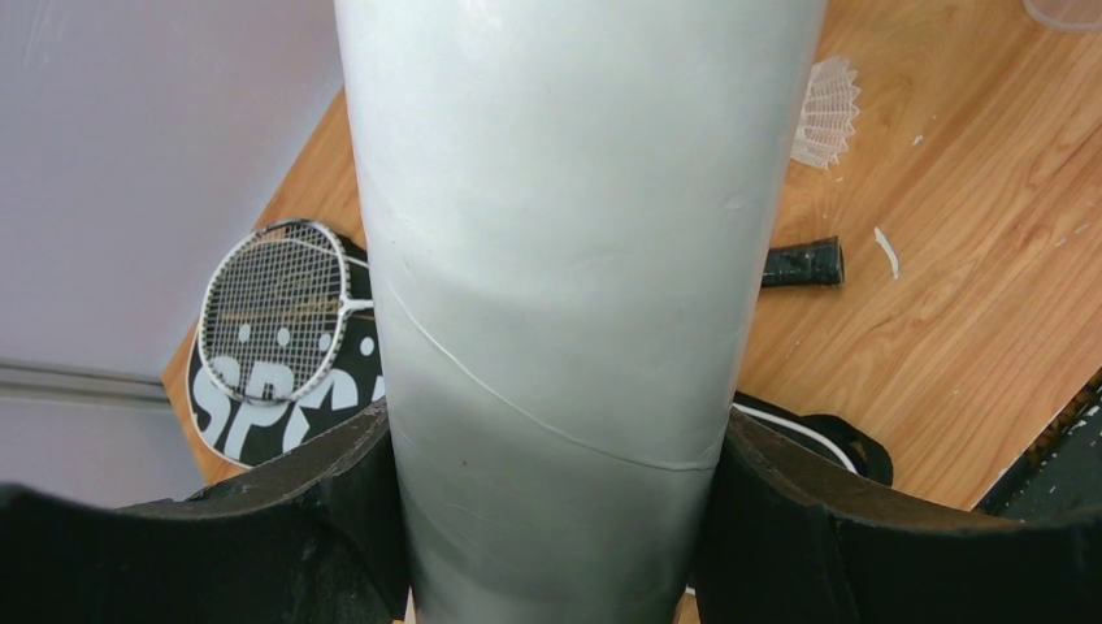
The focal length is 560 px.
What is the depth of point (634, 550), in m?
0.091
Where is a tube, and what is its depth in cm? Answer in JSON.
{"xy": [576, 124], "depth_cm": 6.2}
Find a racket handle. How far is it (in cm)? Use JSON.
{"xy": [801, 265], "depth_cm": 32.6}
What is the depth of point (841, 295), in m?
0.333
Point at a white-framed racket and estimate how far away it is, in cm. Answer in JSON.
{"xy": [281, 304], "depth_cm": 58.6}
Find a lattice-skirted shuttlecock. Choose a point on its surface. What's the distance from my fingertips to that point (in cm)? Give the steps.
Where the fingertips would meet: at (556, 383), depth ≈ 14.9 cm
Lattice-skirted shuttlecock: at (828, 113), depth ≈ 35.9 cm
Ahead = object depth - fingertip depth = 35.9 - 14.9 = 21.0 cm
Right of the fingertips ≈ 17.3 cm
Down from the fingertips ≈ -14.8 cm
Distance = √(ahead² + right² + down²) = √(21.0² + 17.3² + (-14.8)²) = 31.0 cm
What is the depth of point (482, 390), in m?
0.078
